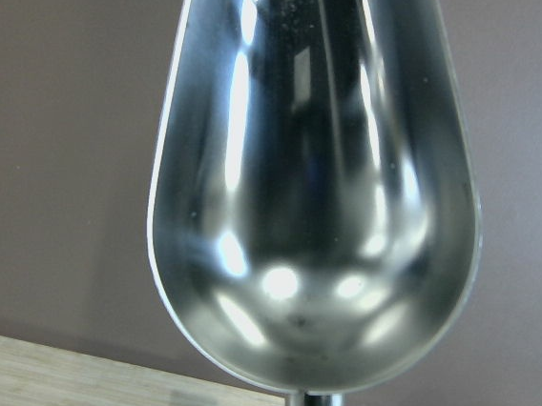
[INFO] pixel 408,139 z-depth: 0.130 metres.
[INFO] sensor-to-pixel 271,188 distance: 0.142 metres.
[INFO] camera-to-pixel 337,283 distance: 0.136 metres.
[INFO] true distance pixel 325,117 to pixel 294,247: 0.048 metres.
